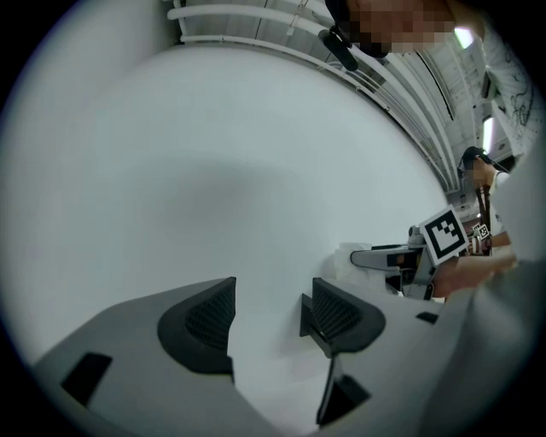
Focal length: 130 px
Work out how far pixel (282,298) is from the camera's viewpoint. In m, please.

0.212

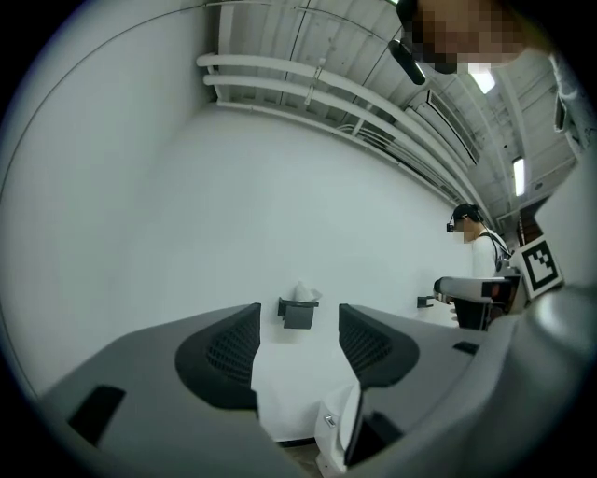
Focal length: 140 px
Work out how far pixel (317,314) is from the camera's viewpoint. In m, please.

0.689

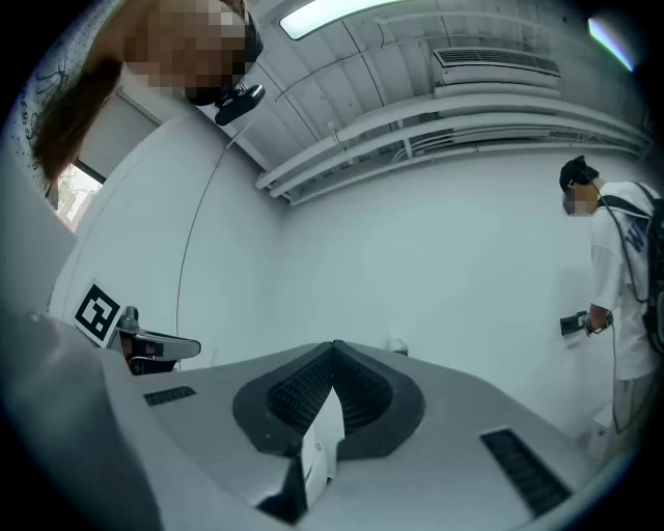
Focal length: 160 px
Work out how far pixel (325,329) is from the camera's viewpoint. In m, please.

1.003

